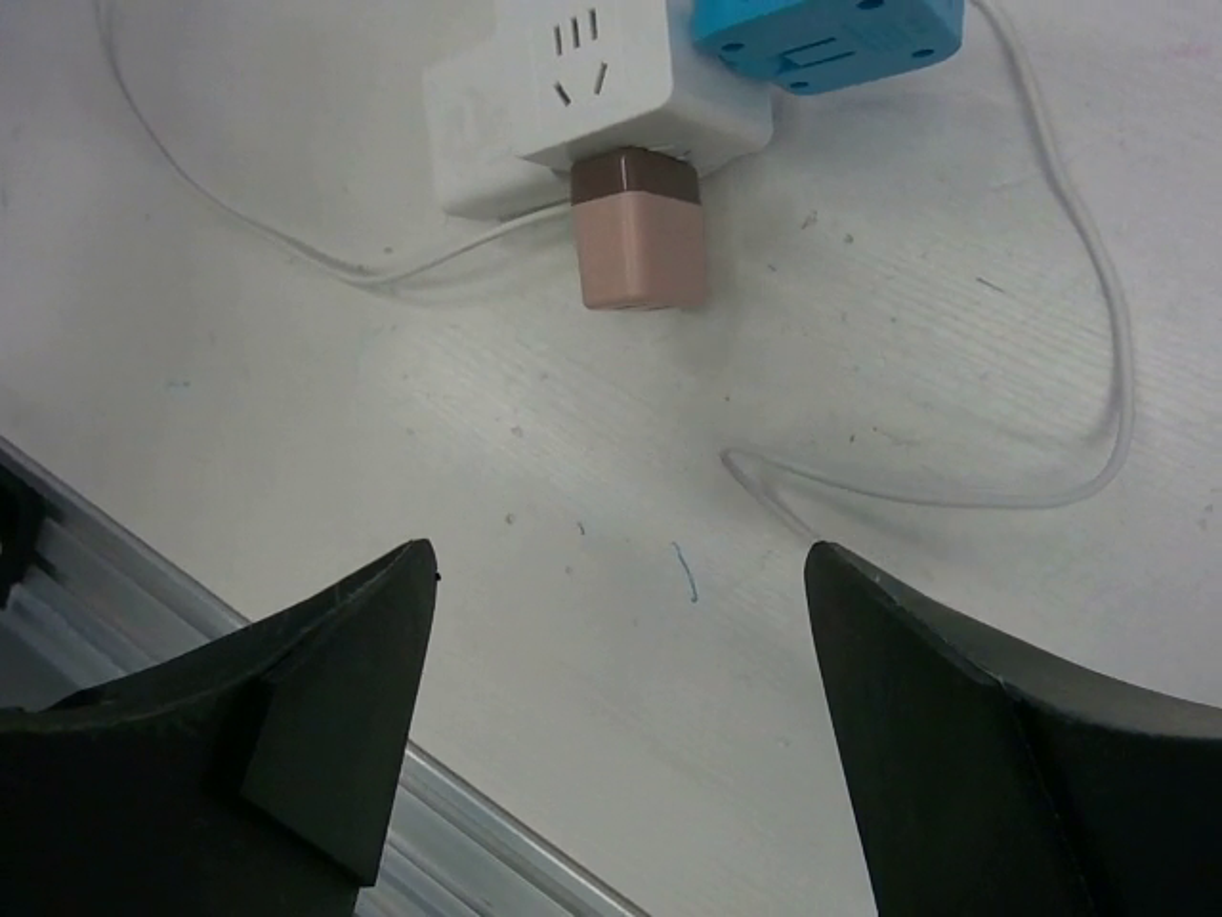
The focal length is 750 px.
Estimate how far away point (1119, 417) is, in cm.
23.6
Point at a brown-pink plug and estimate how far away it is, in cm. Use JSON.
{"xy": [638, 214], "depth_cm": 21.7}
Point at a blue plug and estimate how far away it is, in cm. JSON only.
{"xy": [808, 46], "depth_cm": 19.3}
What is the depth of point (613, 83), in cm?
19.7
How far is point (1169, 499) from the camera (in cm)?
23.4
